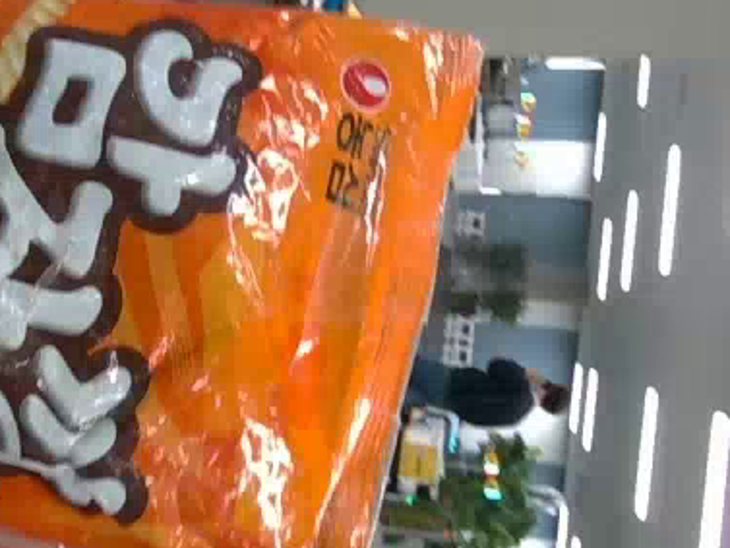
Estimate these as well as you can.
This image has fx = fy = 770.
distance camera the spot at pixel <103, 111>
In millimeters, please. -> Around 175 millimeters.
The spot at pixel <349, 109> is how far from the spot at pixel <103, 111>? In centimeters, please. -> I get 5.9 centimeters.
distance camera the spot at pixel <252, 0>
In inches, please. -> The camera is 45.1 inches from the spot at pixel <252, 0>.
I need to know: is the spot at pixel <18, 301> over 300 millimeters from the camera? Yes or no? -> No.
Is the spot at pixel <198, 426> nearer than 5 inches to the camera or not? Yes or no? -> No.
